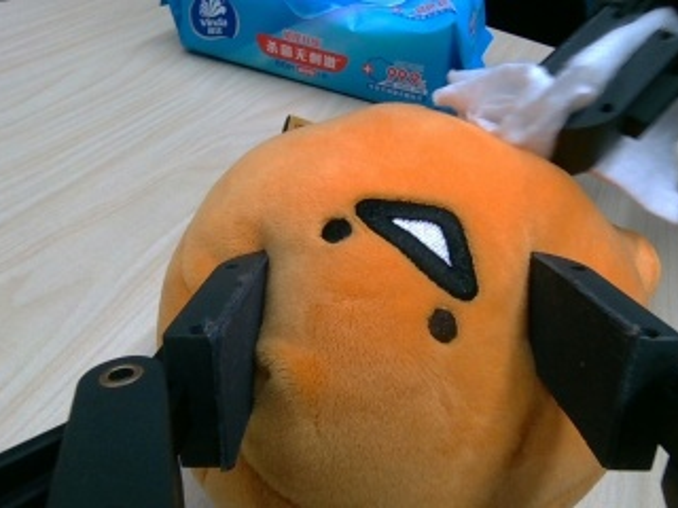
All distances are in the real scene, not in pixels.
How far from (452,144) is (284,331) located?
1.97 inches

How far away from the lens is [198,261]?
9.9 centimetres

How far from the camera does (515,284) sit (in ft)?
0.290

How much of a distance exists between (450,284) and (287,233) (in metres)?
0.033

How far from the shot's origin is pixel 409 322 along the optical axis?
83 millimetres

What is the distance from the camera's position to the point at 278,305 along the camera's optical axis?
88mm

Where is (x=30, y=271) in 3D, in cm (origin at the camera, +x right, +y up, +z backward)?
(-12.3, -0.7, -18.7)

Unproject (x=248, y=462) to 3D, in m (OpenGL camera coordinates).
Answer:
(-0.017, -0.039, -0.086)

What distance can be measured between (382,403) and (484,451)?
0.020 meters

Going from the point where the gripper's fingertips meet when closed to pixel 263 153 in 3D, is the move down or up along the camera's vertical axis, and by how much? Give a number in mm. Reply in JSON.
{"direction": "up", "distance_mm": 29}

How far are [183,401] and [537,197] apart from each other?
0.252 ft

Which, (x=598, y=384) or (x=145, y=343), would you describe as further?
(x=145, y=343)

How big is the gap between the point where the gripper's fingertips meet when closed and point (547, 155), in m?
0.050

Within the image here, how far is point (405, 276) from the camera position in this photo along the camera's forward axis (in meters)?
0.085

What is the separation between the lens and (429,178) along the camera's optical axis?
0.296 feet

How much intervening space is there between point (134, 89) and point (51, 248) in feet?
0.440

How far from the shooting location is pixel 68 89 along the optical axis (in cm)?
27.8

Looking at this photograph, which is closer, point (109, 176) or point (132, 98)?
point (109, 176)

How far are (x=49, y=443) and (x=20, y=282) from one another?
0.494 feet

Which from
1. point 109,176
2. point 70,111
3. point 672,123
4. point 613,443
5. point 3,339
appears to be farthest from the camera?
point 70,111

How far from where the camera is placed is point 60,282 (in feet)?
0.604

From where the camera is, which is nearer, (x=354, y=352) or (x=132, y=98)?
(x=354, y=352)

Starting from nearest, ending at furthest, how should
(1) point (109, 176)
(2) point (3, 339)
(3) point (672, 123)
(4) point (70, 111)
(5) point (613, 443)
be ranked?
1. (5) point (613, 443)
2. (3) point (672, 123)
3. (2) point (3, 339)
4. (1) point (109, 176)
5. (4) point (70, 111)

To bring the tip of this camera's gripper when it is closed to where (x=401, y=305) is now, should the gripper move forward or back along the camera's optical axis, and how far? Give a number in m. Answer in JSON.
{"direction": "back", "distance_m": 0.029}

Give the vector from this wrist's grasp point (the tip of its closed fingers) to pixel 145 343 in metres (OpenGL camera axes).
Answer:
(-0.085, -0.026, -0.057)

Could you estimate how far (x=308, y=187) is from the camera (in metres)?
0.092

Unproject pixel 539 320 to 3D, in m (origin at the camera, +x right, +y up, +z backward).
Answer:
(0.038, -0.013, -0.086)
